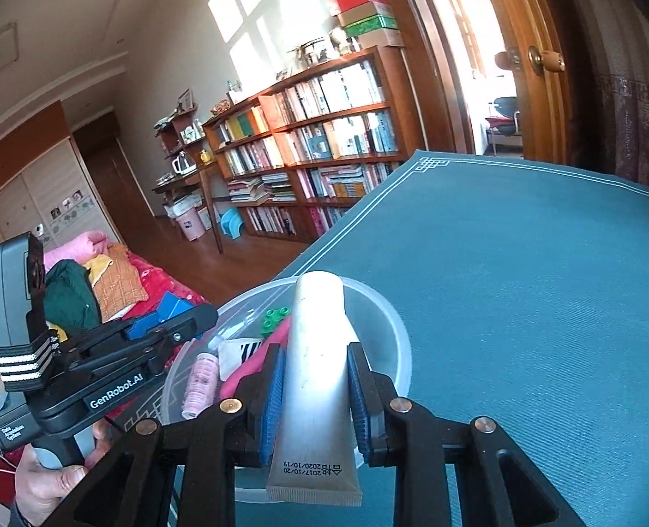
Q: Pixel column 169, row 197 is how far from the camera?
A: 113.1 in
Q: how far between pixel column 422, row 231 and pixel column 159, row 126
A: 122.7 in
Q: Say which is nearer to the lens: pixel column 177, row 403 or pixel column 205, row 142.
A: pixel column 177, row 403
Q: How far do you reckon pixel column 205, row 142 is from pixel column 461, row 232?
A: 102.0 in
